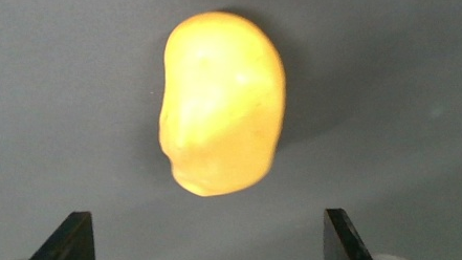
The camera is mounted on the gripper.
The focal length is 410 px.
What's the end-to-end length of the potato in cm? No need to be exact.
~9 centimetres
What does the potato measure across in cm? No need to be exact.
~6 centimetres
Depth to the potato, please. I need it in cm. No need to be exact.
~18 centimetres
